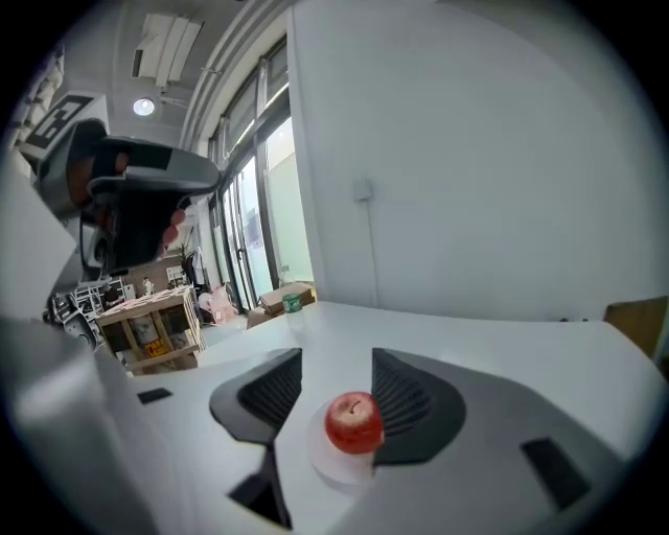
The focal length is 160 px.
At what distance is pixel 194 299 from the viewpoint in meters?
2.258

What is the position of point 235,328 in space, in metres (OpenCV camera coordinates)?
(-1.620, 0.990, 2.205)

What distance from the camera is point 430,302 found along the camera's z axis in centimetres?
54.7

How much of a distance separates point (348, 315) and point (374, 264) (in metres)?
0.239

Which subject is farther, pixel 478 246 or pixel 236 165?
pixel 236 165

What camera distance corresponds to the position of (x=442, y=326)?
0.388 meters

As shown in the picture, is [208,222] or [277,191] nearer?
[277,191]

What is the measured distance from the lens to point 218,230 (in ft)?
9.088

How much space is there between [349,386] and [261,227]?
169.2cm

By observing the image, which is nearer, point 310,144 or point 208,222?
point 310,144

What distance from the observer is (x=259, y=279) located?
1989 mm

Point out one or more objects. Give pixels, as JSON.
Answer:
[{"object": "white plate", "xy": [324, 460]}, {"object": "apple", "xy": [355, 422]}]

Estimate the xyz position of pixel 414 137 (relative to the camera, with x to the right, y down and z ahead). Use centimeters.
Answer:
(29.3, -48.8, 45.6)

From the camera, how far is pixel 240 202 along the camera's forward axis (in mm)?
1938

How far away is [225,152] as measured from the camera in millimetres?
2146

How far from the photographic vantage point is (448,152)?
40.4cm

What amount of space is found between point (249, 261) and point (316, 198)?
1732 mm

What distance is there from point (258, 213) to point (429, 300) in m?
1.853
